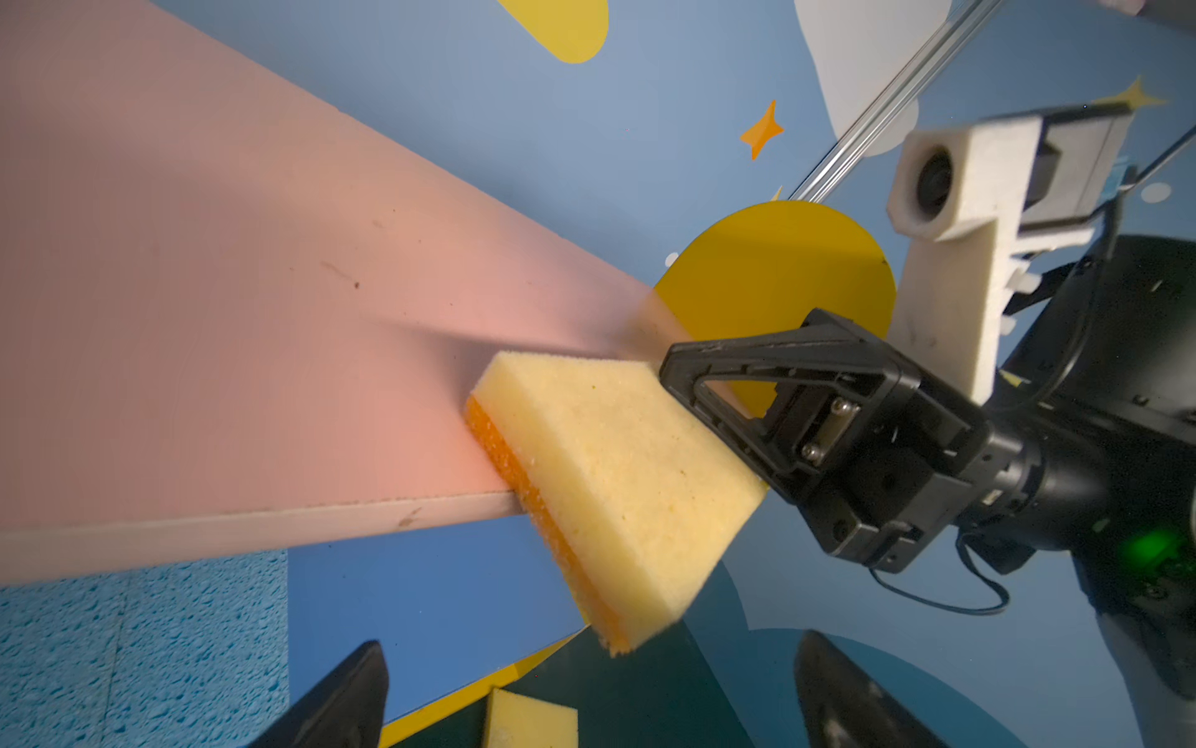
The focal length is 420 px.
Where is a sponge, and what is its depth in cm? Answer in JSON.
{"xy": [637, 494], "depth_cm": 10.9}
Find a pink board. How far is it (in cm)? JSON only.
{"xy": [268, 292], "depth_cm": 9.7}
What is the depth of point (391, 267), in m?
0.136
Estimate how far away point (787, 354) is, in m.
0.153
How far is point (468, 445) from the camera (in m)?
0.108
